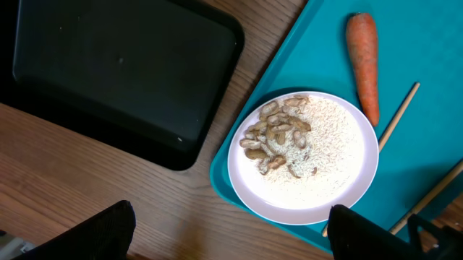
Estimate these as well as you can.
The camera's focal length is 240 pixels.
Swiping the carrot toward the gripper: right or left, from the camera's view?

left

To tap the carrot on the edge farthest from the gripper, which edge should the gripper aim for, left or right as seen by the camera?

right

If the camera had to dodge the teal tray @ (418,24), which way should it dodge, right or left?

left

